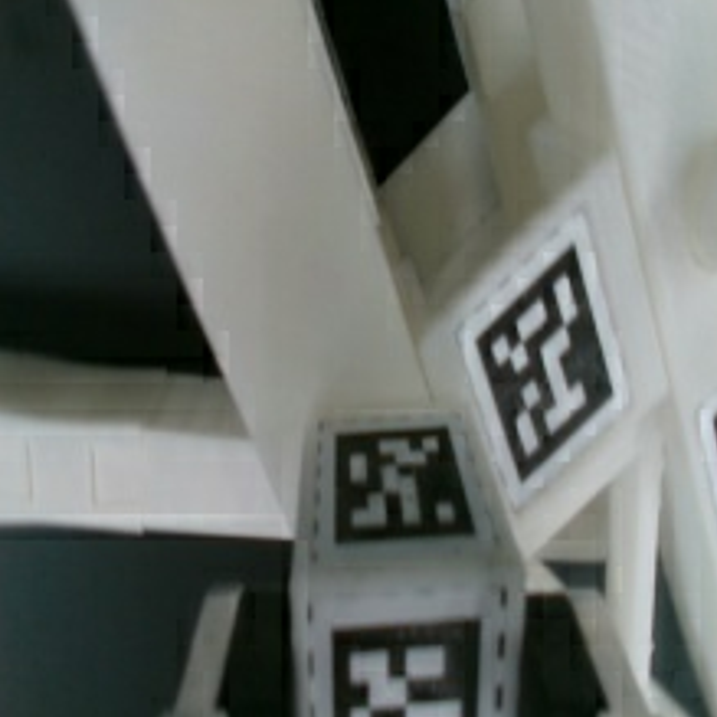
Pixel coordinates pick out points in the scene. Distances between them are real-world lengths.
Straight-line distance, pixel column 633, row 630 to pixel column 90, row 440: 15.4 cm.
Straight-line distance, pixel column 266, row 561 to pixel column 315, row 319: 13.5 cm.
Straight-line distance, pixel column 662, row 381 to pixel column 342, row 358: 5.7 cm.
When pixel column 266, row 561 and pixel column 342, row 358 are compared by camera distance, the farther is pixel column 266, row 561.
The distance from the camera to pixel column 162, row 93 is 7.7 cm.
